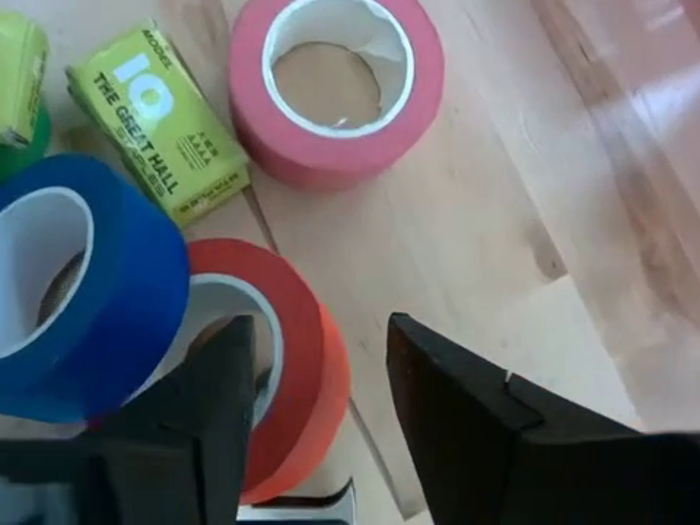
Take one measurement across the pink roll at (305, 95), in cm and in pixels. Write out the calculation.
True span ≈ 5.9 cm
Opposite edges: (231, 95), (441, 95)
Span in the image = 441 − 231 = 210 px
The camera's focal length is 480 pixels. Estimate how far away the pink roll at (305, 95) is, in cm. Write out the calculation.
Distance from the camera = focal length × true span ÷ span in the image = 480 × 5.9 ÷ 210 = 13.5 cm
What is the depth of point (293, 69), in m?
0.15
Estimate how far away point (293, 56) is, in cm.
15.6
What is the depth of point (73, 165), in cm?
10.9
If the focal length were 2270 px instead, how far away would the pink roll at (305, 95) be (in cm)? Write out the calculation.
Distance from the camera = focal length × true span ÷ span in the image = 2270 × 5.9 ÷ 210 = 63.8 cm
